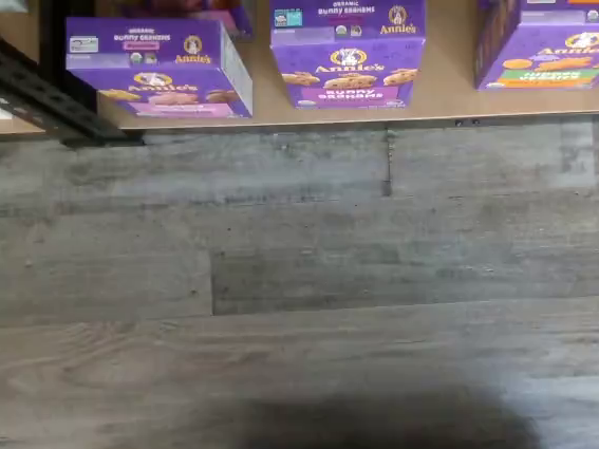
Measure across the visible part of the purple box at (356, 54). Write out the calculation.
Physical size ≈ 13.6 cm
Edges: (275, 54), (422, 54)
Apparent size = 422 − 275 = 147 px
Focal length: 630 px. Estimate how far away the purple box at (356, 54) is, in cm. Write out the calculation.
Depth = focal length × physical size ÷ apparent size = 630 × 13.6 ÷ 147 = 58.3 cm
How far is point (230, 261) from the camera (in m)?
0.83
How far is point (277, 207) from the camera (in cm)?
83.4
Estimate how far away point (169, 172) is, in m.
0.84
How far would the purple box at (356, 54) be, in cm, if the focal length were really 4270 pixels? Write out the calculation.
Depth = focal length × physical size ÷ apparent size = 4270 × 13.6 ÷ 147 = 395.0 cm
